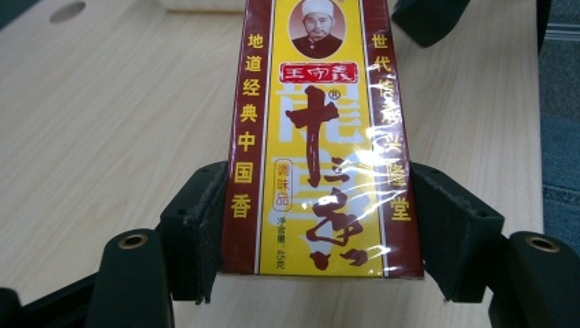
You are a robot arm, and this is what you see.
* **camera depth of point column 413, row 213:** 3.0 in
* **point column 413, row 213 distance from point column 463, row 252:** 0.6 in
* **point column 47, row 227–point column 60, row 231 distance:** 0.5 in
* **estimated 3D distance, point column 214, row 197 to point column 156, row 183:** 5.9 in
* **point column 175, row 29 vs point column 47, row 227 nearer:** Point column 47, row 227
